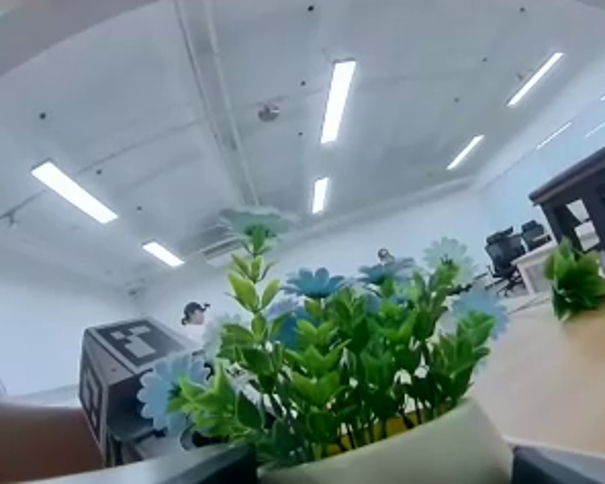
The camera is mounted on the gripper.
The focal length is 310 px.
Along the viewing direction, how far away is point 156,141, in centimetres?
347.2
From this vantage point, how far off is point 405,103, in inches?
175.2
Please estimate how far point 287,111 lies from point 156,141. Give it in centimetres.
158.6
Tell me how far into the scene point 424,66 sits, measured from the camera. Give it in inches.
147.4
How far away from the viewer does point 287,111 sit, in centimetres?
395.2
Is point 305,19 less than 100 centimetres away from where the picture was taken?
nope
